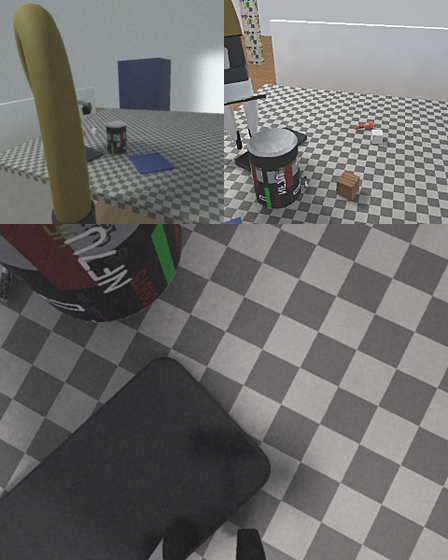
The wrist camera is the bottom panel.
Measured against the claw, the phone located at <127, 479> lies left.
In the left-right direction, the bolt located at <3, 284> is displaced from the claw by 9.6 centimetres left.
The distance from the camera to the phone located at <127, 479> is 16.0 centimetres.
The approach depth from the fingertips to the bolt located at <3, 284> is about 5.4 centimetres.
